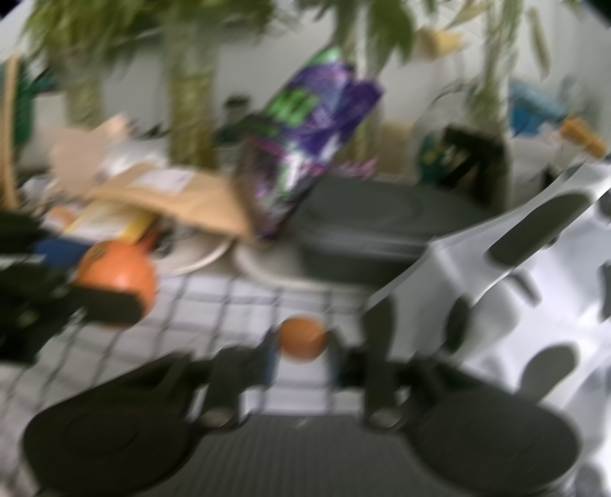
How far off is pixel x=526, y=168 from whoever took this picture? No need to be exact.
24 cm
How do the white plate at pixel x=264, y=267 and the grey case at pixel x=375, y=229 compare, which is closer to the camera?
The grey case
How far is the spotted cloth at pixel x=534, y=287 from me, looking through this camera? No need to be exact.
14 cm
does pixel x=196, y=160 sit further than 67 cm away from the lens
No
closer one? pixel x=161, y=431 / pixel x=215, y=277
Pixel x=161, y=431
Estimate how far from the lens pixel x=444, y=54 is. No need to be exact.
59 cm
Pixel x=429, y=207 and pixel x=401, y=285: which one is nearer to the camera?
Pixel x=401, y=285
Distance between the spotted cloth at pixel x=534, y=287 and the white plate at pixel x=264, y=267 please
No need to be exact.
23 cm
